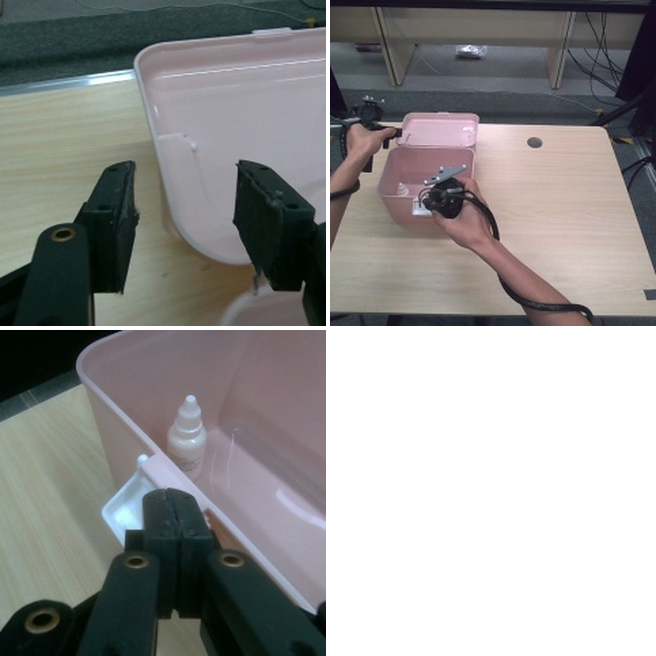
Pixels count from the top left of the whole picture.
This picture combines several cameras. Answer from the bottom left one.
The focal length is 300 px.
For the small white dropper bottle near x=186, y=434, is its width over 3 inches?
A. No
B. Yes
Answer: A.
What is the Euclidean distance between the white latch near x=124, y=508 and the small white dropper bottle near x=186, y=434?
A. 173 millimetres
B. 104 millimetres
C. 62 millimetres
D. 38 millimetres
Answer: B.
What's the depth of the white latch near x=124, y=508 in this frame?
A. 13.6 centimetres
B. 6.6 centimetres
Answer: A.
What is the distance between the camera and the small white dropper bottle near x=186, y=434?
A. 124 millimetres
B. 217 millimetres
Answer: B.
